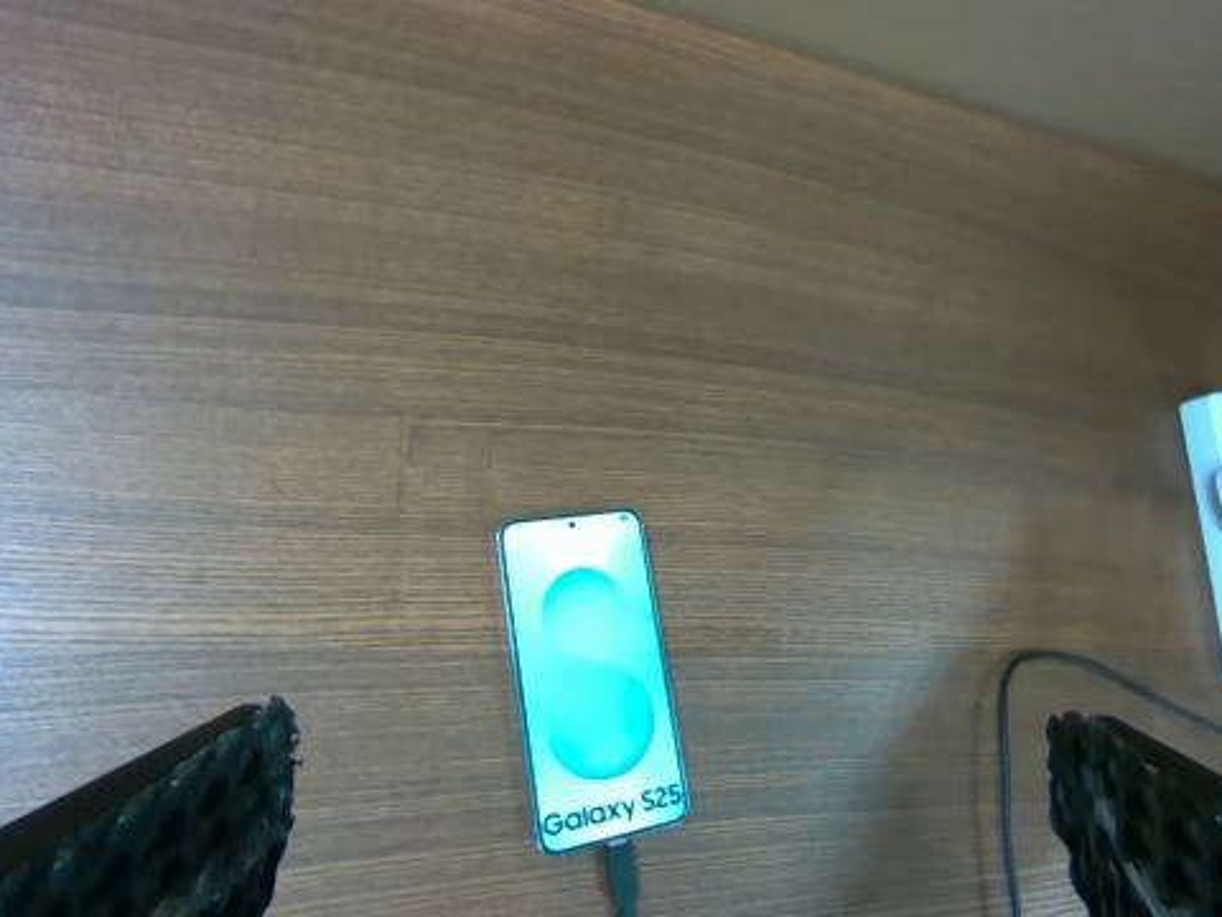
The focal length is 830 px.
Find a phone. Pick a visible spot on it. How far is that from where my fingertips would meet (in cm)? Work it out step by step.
Where the fingertips would meet: pixel (678, 753), depth ≈ 9.5 cm
Phone: pixel (609, 785), depth ≈ 36.3 cm
Forward = object depth - fingertip depth = 36.3 - 9.5 = 26.8 cm
Right of the fingertips ≈ -3.3 cm
Down from the fingertips ≈ 10.9 cm
Straight-line distance = √(forward² + right² + down²) = √(26.8² + (-3.3)² + 10.9²) = 29.1 cm
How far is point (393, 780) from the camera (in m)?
0.34
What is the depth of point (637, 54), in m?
0.49
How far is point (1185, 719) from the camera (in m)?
0.52
